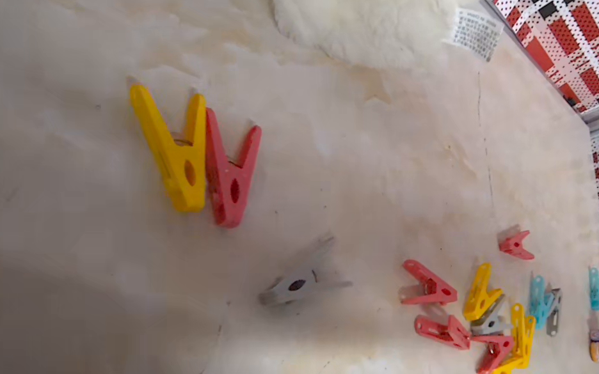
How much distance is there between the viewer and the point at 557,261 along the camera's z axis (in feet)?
1.51

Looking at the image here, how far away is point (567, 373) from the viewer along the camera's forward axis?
1.352 feet

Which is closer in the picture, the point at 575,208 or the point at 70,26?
the point at 70,26

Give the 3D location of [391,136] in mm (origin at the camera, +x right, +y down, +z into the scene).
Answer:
(73, -37, 335)

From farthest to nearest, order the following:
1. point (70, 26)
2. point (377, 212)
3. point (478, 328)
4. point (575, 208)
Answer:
point (575, 208) > point (478, 328) > point (377, 212) > point (70, 26)

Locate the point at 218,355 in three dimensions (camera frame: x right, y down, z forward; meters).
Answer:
(-0.036, 0.075, 0.214)

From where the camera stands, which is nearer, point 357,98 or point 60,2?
point 60,2

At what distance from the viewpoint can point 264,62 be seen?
28.0cm

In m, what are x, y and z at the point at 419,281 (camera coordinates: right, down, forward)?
(0.089, 0.066, 0.307)

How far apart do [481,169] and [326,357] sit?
256 millimetres

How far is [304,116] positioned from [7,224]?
155 mm

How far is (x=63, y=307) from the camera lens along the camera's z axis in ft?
0.62

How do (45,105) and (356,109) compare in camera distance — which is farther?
(356,109)

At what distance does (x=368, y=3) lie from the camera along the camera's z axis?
0.901ft

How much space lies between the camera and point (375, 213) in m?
0.30

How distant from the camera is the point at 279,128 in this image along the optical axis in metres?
0.27

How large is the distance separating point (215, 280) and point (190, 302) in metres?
0.01

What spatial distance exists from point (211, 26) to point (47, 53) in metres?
0.08

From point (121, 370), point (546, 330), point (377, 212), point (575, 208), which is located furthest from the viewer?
point (575, 208)

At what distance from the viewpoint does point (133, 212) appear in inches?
8.43

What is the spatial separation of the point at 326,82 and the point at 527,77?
14.55 inches

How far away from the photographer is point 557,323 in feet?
1.35

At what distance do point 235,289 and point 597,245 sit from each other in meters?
0.58
